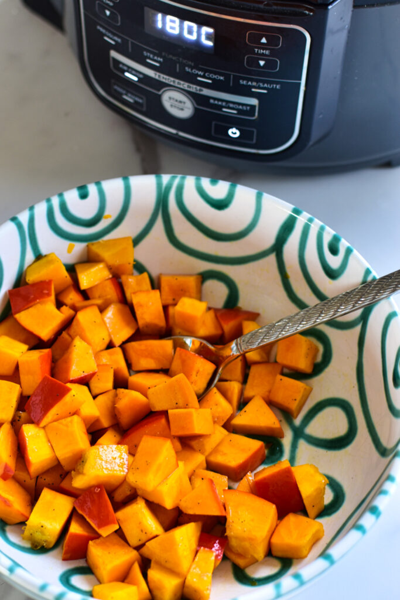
Along its longest axis, the appliance button near (233,132) measures 3cm.
The physical length of the digital display screen comes to roughly 4cm.
